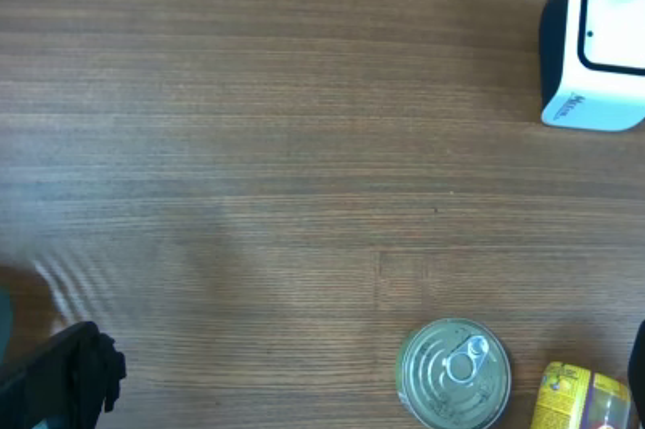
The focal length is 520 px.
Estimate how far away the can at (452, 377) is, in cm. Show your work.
True size ~ 7.9 cm
Opposite edges: (396, 377), (510, 377)
Size in pixels = 510 - 396 = 114 px
Distance from the camera = focal length * true size / size in pixels = 520 * 7.9 / 114 = 36.0 cm
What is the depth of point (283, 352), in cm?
37.1
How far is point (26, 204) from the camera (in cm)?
38.0
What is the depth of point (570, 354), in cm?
39.7
